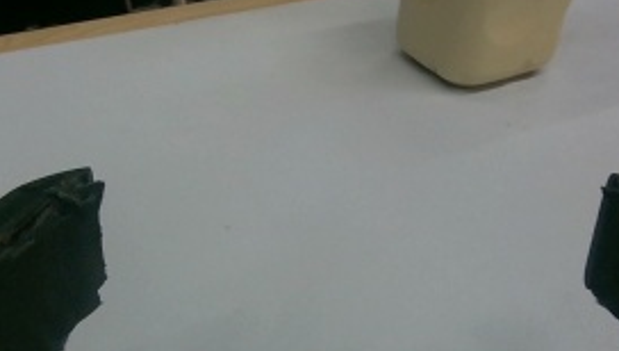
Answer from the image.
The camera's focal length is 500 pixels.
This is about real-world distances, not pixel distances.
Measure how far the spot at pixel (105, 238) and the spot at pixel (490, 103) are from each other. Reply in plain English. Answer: Roughly 22.4cm.
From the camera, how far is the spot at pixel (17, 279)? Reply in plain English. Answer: 6.2cm.
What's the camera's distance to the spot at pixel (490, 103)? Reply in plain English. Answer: Close to 29.5cm.
